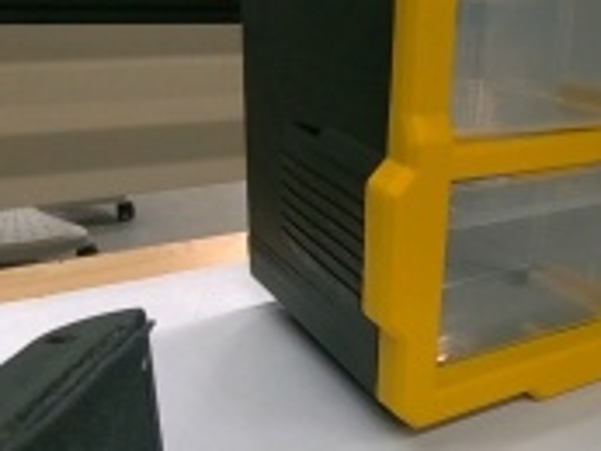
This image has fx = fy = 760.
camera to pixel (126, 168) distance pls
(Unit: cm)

147 centimeters

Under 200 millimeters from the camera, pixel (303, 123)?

nope

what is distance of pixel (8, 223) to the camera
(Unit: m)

1.70 meters

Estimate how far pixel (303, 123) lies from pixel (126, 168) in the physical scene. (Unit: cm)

119 centimeters

